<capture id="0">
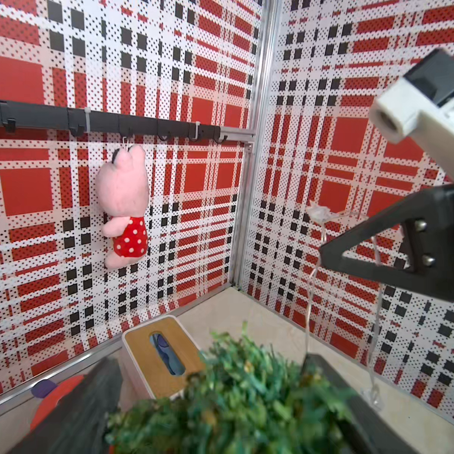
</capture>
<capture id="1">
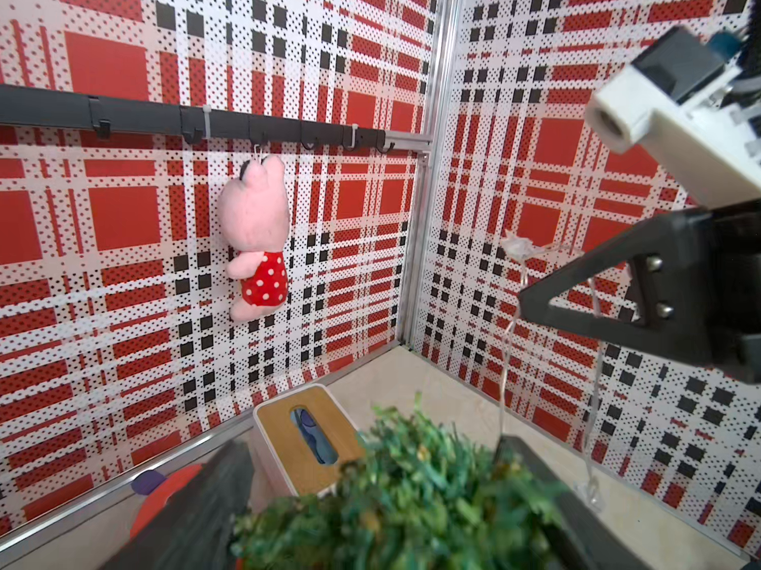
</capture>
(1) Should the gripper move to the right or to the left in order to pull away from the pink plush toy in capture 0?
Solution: Right
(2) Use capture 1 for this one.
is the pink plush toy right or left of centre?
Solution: Left
